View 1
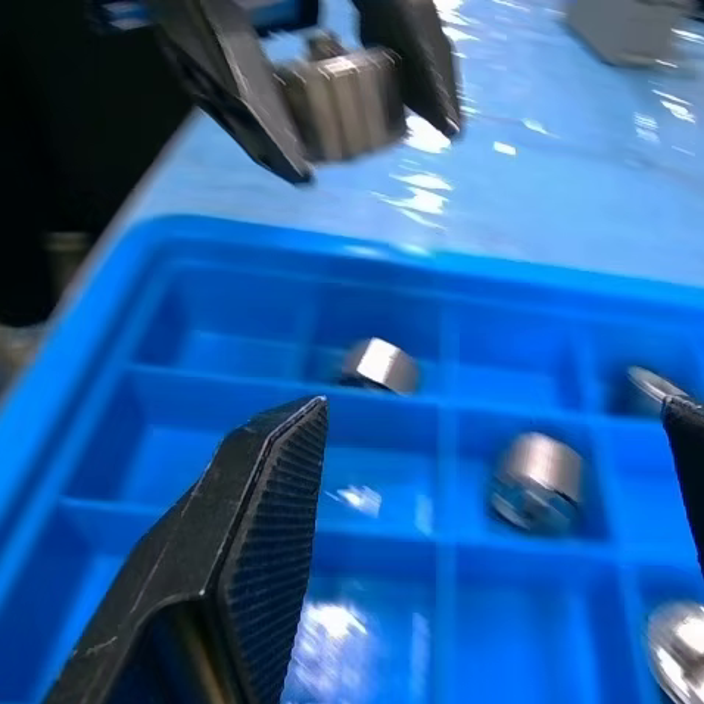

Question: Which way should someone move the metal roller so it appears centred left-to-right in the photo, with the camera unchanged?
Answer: left

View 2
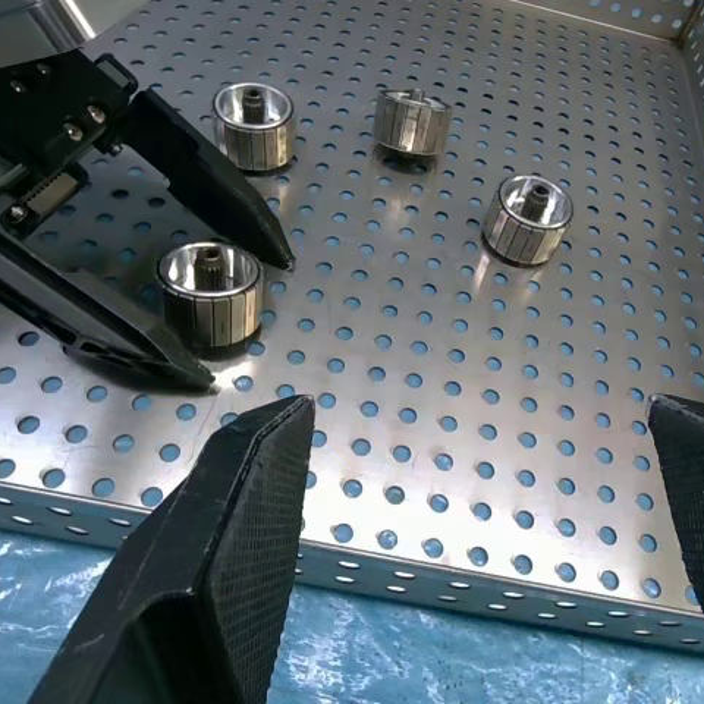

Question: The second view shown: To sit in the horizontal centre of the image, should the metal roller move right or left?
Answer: right

